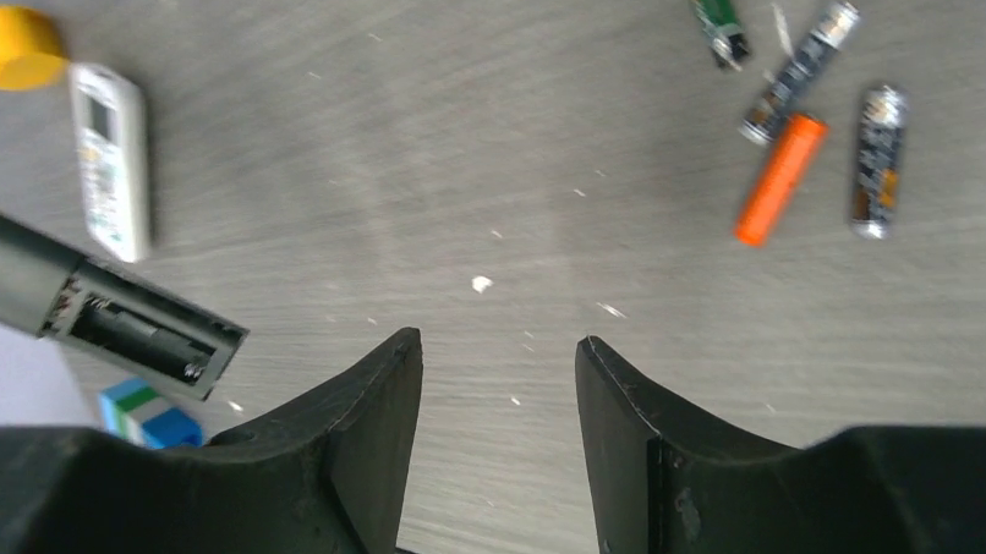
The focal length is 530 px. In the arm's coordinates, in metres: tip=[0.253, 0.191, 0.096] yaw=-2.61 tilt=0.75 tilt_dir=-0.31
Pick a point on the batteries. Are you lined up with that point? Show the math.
Batteries: at (782, 179)
Where the gripper would land if lowered straight down: (608, 265)
Gap right in the picture ≈ 0.058 m
Gap up in the picture ≈ 0.042 m
Picture right, in the arm's axes = (cos(yaw), sin(yaw)) = (cos(-2.61), sin(-2.61)) = (-0.862, -0.507)
Picture up, in the arm's axes = (-sin(yaw), cos(yaw)) = (0.507, -0.862)
Move = gap right * picture right + gap up * picture up = 0.058 * (-0.862, -0.507) + 0.042 * (0.507, -0.862) = (-0.029, -0.066) m
Goal = tip + move = (0.253, 0.191) + (-0.029, -0.066) = (0.224, 0.125) m
Length of the move = sqrt((-0.029)^2 + (-0.066)^2) = 0.072 m
Lined up (within 0.02 m)? 0.072 >= 0.02, so no
